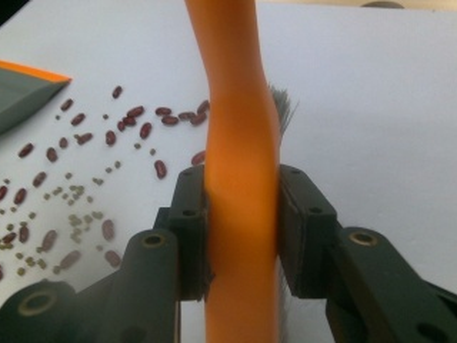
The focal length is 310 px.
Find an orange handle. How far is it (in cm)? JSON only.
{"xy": [242, 155], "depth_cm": 9.0}
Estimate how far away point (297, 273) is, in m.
0.078
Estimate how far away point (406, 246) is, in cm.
17.5
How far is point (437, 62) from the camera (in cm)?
23.7
